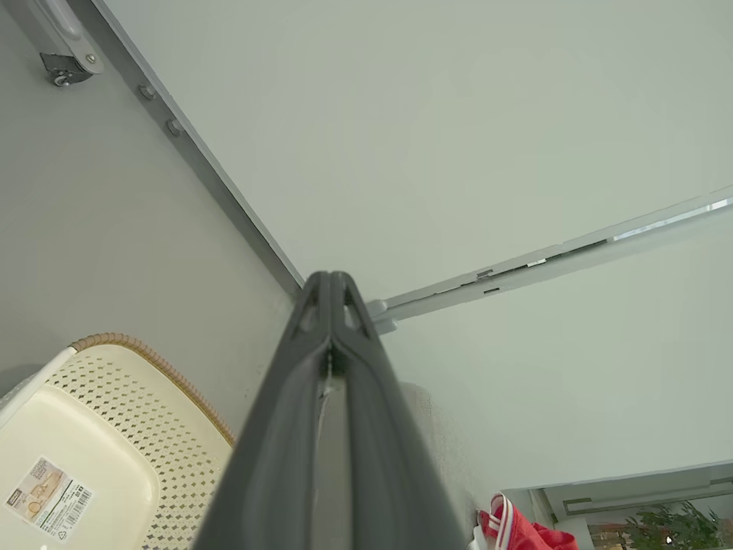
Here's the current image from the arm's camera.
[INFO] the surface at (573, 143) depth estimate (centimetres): 71.5
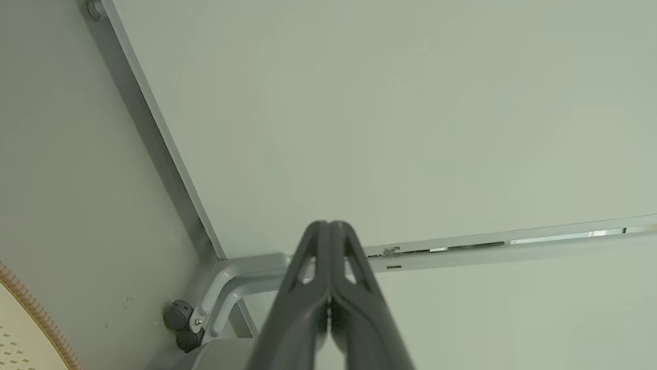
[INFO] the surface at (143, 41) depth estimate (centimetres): 71.4
